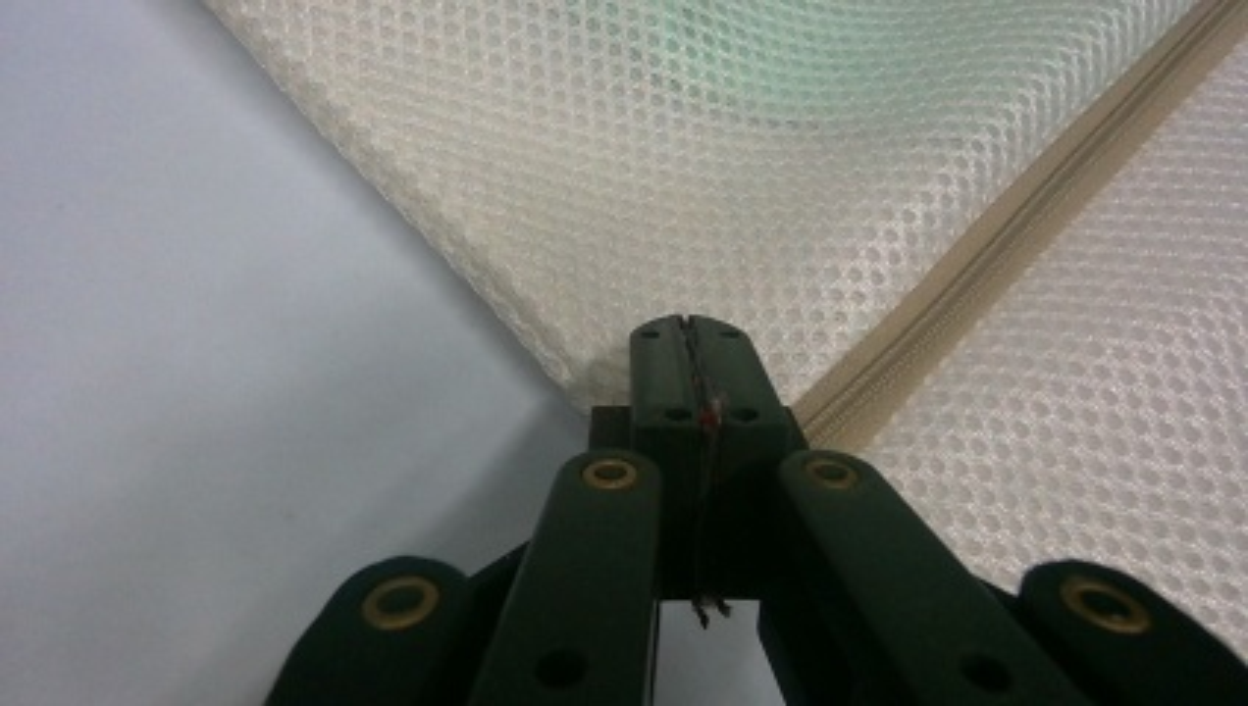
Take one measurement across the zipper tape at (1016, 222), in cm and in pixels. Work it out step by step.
Real span ~ 1.4 cm
Edge pixels: (1002, 194), (1046, 238)
Span in pixels = sqrt((1046 - 1002)**2 + (238 - 194)**2) = 62 px
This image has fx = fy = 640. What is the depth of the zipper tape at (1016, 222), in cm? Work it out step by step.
Distance = focal length * real span / span in pixels = 640 * 1.4 / 62 = 14.5 cm
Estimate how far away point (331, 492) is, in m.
0.102
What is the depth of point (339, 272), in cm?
11.7
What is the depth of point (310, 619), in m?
0.095
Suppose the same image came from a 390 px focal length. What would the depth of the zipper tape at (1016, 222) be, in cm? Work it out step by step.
Distance = focal length * real span / span in pixels = 390 * 1.4 / 62 = 8.8 cm
